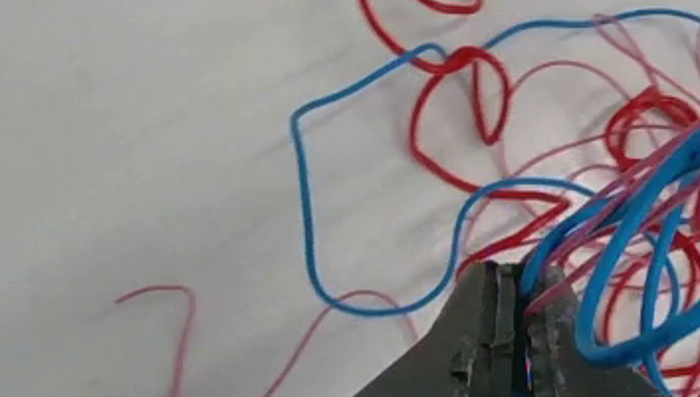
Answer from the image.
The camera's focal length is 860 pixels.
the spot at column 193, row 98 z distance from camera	0.253m
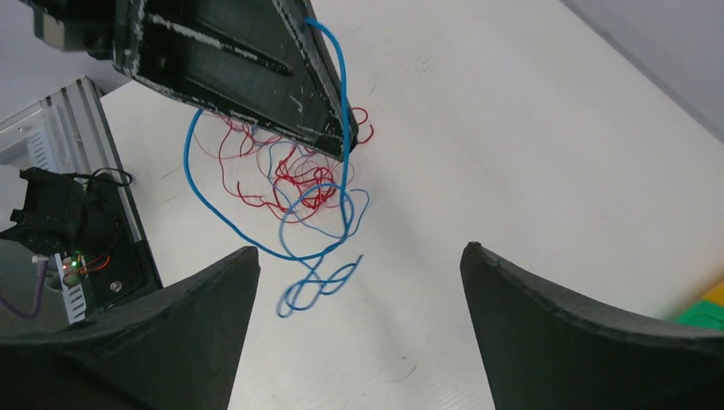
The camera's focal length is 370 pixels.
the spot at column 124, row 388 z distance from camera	0.066m
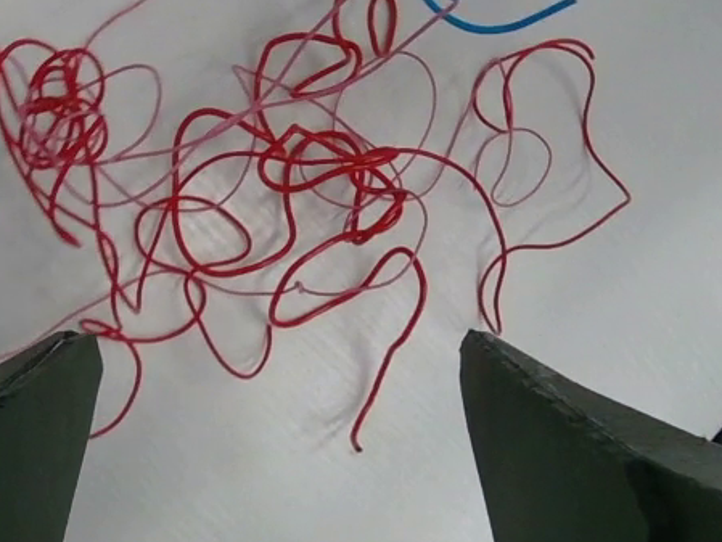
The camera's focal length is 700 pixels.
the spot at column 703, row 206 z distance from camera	0.371m
